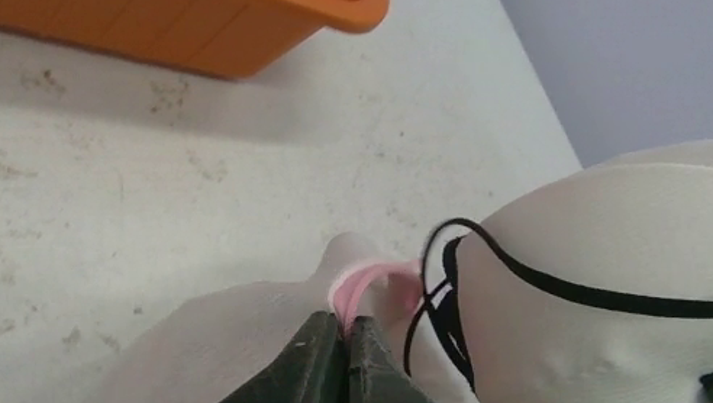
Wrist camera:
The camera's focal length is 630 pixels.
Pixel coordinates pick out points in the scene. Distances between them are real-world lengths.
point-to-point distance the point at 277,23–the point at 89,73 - 4 inches.
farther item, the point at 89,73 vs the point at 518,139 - The point at 518,139.
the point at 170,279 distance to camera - 12 inches.
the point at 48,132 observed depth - 12 inches.
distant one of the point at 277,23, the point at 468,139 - The point at 468,139.
